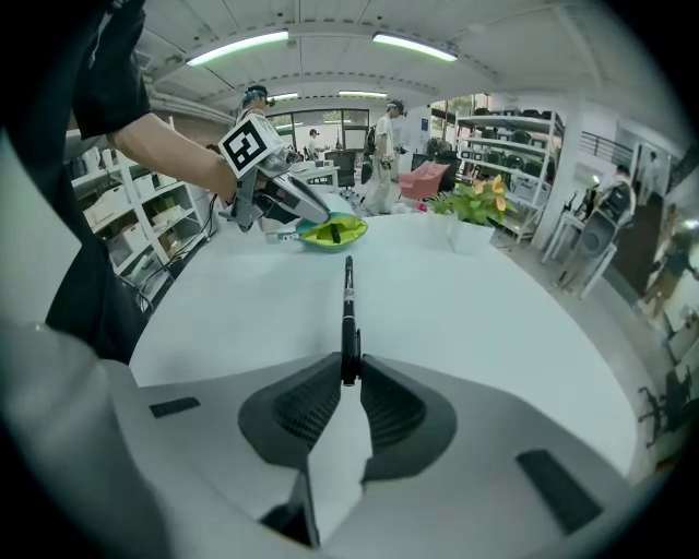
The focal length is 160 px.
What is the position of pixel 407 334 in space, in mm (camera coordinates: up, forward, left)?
(-63, 174, -63)

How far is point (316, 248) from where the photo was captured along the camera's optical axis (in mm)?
322

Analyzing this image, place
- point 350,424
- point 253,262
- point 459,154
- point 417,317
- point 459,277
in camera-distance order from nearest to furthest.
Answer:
1. point 350,424
2. point 417,317
3. point 459,277
4. point 253,262
5. point 459,154

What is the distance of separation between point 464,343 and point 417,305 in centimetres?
7.3

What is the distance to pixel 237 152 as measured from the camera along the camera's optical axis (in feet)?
0.558

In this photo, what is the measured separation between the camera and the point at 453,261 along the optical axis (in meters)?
0.276

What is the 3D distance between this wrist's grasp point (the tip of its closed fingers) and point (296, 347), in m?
0.082

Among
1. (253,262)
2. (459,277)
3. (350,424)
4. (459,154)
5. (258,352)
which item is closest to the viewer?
(350,424)

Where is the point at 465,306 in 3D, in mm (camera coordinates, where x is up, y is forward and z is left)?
(-38, 199, -155)

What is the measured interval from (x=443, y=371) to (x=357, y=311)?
11.7 cm

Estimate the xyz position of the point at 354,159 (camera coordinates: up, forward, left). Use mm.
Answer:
(1919, 2349, -44)

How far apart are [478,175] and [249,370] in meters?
4.409

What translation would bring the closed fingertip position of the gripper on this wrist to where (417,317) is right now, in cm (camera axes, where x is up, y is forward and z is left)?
(0.6, 8.5, -8.8)

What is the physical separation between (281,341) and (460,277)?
0.275 metres

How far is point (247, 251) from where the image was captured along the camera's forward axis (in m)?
0.329

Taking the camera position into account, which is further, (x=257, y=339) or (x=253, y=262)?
(x=253, y=262)

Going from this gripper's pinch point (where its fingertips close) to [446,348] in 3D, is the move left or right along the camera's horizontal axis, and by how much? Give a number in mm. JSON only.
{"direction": "right", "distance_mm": 109}

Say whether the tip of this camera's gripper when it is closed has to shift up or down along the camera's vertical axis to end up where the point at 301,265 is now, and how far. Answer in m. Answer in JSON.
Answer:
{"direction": "up", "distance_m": 0.075}

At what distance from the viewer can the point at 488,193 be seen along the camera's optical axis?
8.22 inches

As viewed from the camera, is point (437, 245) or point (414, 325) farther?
point (437, 245)

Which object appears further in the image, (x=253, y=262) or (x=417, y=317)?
(x=253, y=262)

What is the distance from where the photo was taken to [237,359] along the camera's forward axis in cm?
15.0

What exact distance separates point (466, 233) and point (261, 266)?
0.379 meters

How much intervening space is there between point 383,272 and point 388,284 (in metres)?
0.028

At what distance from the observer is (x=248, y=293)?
23.1 cm

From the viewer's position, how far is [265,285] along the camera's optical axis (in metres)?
0.243

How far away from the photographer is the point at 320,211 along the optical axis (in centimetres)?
25.4
